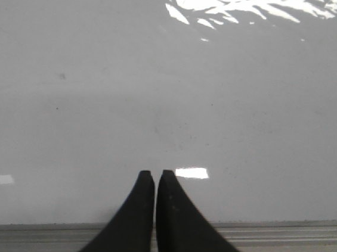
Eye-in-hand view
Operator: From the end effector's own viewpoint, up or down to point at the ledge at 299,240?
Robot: down
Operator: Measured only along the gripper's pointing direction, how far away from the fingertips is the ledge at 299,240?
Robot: 17 millimeters
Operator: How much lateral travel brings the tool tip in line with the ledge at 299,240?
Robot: right 72 millimeters
